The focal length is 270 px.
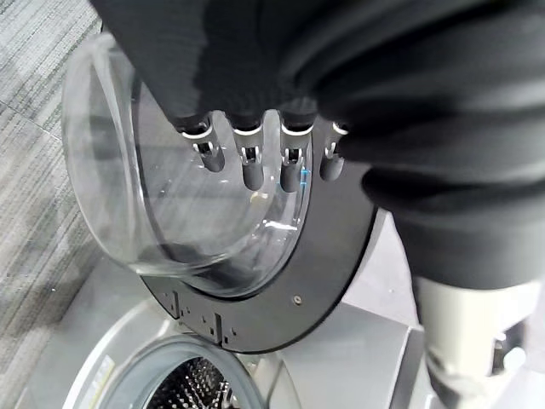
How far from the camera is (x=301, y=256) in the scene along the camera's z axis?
0.716 feet

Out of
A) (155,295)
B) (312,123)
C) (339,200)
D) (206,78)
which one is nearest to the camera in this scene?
(206,78)

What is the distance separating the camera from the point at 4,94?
0.423 metres

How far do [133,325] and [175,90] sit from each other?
42.7 centimetres

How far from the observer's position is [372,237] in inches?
7.27

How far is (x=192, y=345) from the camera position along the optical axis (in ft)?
1.165

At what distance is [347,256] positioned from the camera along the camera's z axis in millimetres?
191

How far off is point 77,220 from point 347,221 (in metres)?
0.587

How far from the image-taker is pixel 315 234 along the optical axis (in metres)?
0.205

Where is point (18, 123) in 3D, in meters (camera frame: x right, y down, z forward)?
(-0.438, -0.162, 0.447)

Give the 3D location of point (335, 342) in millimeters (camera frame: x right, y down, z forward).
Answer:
(59, 126, 276)

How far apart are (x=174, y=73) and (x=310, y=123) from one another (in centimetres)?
6.2

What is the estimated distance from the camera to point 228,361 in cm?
31.9

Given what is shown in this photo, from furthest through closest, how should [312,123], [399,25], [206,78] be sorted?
[312,123], [206,78], [399,25]

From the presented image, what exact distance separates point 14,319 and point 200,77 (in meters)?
0.686

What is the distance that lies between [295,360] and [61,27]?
2.124ft

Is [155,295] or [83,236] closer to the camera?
[155,295]

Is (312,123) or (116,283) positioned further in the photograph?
(116,283)

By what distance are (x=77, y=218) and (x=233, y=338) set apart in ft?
1.542

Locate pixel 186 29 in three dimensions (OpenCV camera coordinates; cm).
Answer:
(-2.1, -4.4, 6.2)

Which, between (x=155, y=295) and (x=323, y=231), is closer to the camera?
(x=323, y=231)

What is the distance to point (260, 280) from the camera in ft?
0.818

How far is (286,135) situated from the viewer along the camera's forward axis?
0.439ft
